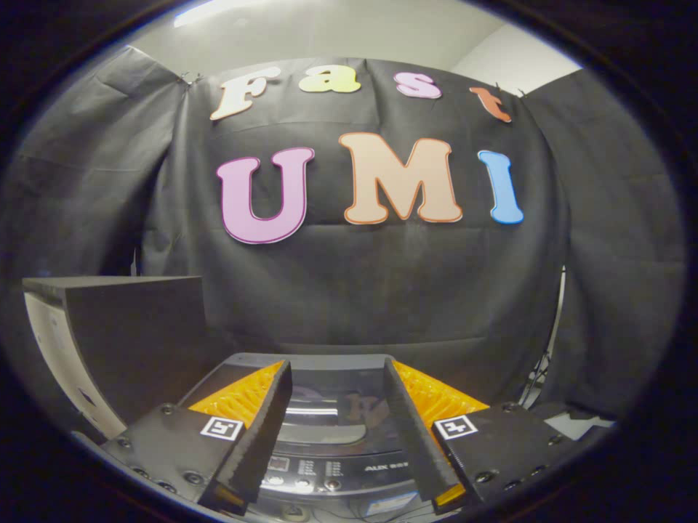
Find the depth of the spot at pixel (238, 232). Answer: Approximately 60.6 centimeters
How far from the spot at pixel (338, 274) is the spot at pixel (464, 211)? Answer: Approximately 43.8 centimeters
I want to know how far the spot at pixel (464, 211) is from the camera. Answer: Approximately 65.3 centimeters
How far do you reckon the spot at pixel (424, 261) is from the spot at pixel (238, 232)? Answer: Approximately 52.9 centimeters
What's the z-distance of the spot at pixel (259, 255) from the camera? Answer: Approximately 62.1 centimeters
